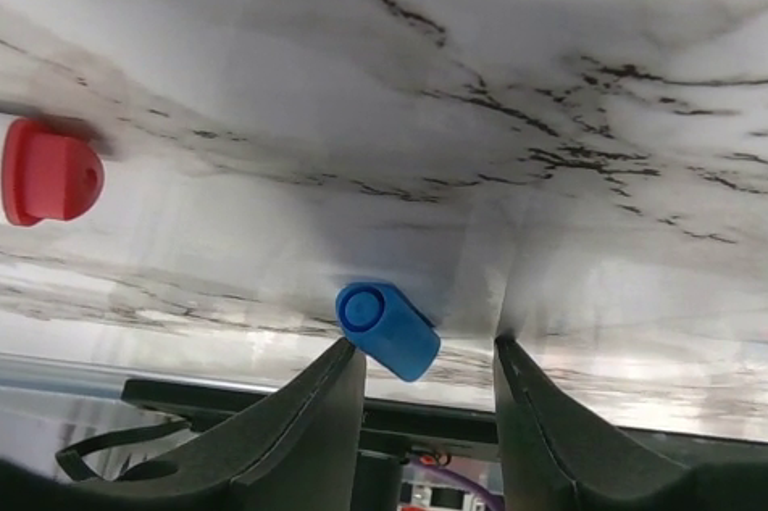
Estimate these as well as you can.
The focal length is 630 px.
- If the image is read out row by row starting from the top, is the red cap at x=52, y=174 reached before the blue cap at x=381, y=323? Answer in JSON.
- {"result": "yes"}
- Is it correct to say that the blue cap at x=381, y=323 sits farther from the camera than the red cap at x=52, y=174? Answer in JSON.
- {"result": "yes"}
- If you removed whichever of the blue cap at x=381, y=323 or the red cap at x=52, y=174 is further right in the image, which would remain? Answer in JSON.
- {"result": "the red cap"}
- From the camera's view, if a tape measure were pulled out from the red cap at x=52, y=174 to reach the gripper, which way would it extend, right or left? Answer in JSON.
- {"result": "right"}
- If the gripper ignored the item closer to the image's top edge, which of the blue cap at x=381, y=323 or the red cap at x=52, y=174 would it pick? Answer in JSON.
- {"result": "the blue cap"}
